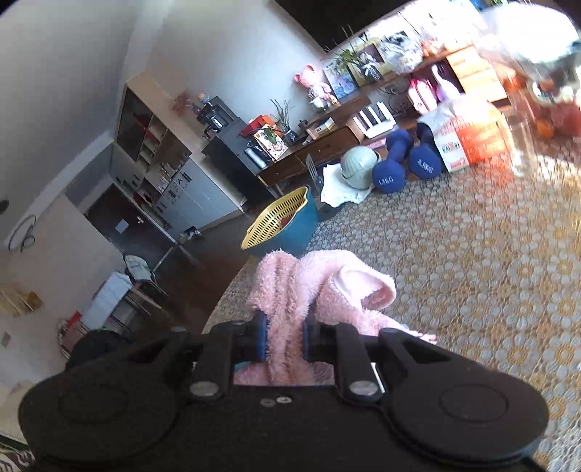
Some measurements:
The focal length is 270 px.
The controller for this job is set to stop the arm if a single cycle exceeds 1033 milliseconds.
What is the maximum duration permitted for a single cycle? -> The maximum duration permitted for a single cycle is 1033 milliseconds.
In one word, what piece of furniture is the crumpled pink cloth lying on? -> Table
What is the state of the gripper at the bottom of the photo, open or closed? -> It is open.
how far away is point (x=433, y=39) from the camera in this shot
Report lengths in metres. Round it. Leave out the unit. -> 1.0
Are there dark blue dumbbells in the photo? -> Yes, dark blue dumbbells are visible on the speckled surface.
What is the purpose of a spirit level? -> A spirit level is used to check whether a surface is perfectly horizontal or vertical.
